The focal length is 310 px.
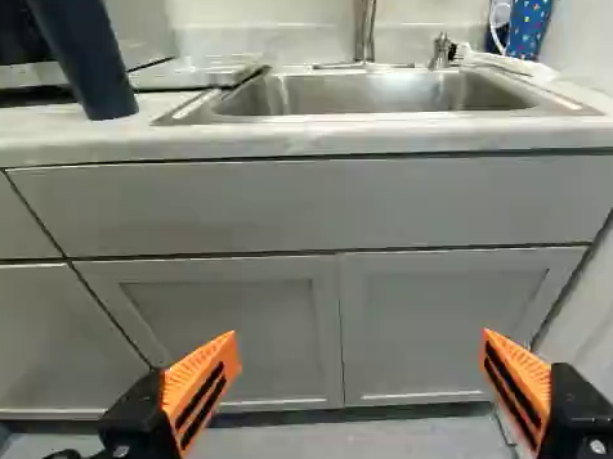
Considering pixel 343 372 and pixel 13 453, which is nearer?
pixel 343 372

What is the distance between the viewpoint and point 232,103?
0.638 metres

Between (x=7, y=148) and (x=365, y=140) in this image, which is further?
(x=7, y=148)

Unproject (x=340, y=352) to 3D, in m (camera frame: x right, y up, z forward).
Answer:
(0.073, -0.274, 0.648)

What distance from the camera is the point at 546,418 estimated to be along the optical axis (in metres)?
0.094

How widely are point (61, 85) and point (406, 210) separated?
645 mm

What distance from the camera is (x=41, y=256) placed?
580 mm

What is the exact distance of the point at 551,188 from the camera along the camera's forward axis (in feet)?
1.399

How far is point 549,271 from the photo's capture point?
19.55 inches

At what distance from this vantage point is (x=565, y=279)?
20.03 inches

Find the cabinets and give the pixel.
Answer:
(450, 311)

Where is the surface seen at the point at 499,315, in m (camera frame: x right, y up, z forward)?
(0.391, -0.174, 0.557)

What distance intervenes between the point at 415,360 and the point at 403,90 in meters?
0.678

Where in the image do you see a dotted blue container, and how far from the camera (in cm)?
[528, 23], 68.1 cm

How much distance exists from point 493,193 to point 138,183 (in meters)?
0.523

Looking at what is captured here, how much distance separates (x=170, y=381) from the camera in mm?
137

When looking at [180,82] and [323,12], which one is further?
[323,12]

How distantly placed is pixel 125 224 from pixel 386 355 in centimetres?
55.1

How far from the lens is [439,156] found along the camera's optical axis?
0.428 meters
